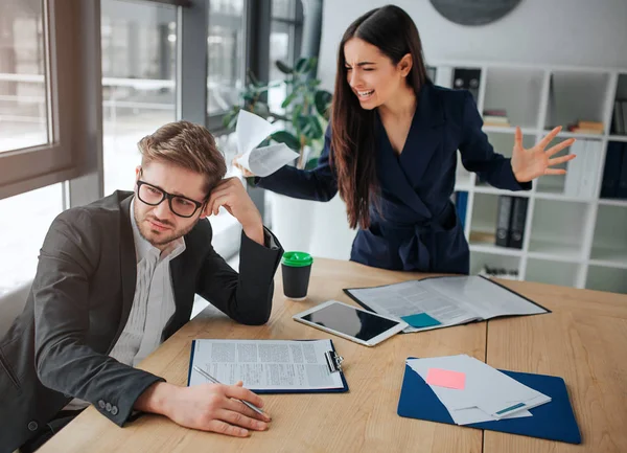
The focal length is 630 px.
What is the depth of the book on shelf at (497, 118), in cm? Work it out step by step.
Endpoints: (482, 117), (508, 117)
Physical size ≈ 14.0 cm
Size in pixels = 508 - 482 = 26 px
Depth = focal length * physical size / size in pixels = 630 * 14.0 / 26 = 339.2 cm
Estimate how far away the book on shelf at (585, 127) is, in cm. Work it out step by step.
Endpoints: (567, 126), (603, 128)
Physical size ≈ 19.1 cm
Size in pixels = sqrt((603 - 567)^2 + (128 - 126)^2) = 36 px
Depth = focal length * physical size / size in pixels = 630 * 19.1 / 36 = 334.2 cm
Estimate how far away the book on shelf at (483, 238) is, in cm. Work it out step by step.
Endpoints: (469, 236), (495, 238)
Physical size ≈ 15.2 cm
Size in pixels = sqrt((495 - 469)^2 + (238 - 236)^2) = 26 px
Depth = focal length * physical size / size in pixels = 630 * 15.2 / 26 = 368.3 cm
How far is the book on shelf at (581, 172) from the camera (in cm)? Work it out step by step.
Endpoints: (586, 140), (579, 197)
Physical size ≈ 30.7 cm
Size in pixels = sqrt((586 - 579)^2 + (197 - 140)^2) = 57 px
Depth = focal length * physical size / size in pixels = 630 * 30.7 / 57 = 339.3 cm
